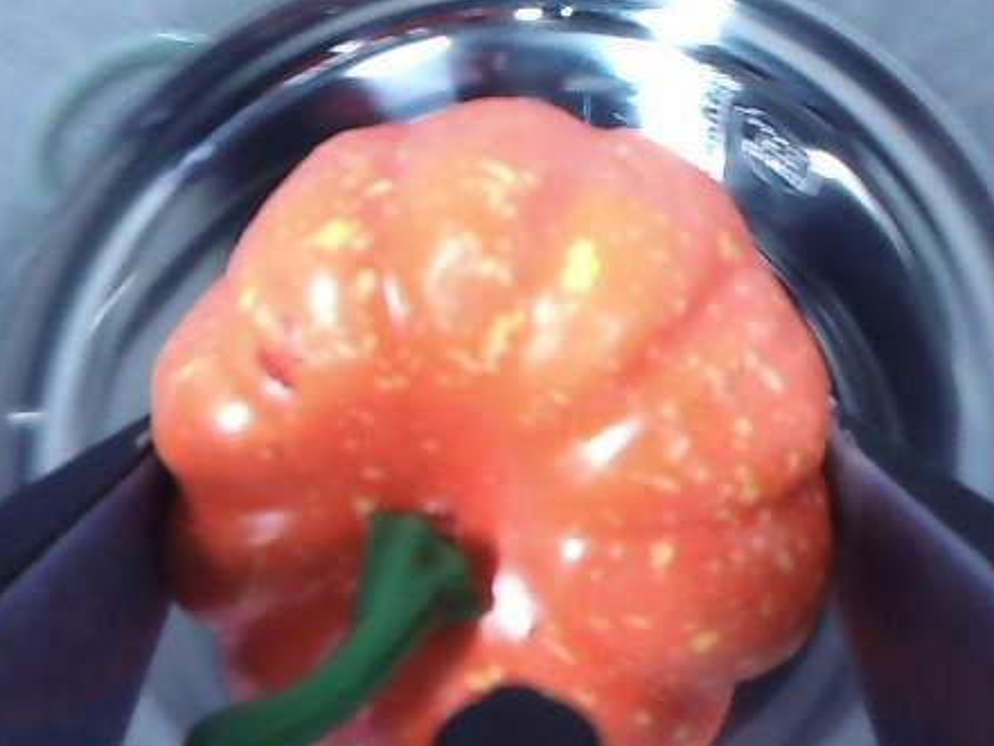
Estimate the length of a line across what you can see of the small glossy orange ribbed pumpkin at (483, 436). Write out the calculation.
True span ≈ 7.5 cm
Opposite edges: (154, 436), (823, 436)
Apparent span = 823 − 154 = 669 px
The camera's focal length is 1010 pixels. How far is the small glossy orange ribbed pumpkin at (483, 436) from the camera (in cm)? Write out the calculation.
Distance from the camera = focal length × true span / apparent span = 1010 × 7.5 / 669 = 11.3 cm
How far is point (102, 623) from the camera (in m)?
0.108
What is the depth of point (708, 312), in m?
0.112
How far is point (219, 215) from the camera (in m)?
0.289
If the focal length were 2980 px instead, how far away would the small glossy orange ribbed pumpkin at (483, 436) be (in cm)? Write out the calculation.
Distance from the camera = focal length × true span / apparent span = 2980 × 7.5 / 669 = 33.4 cm
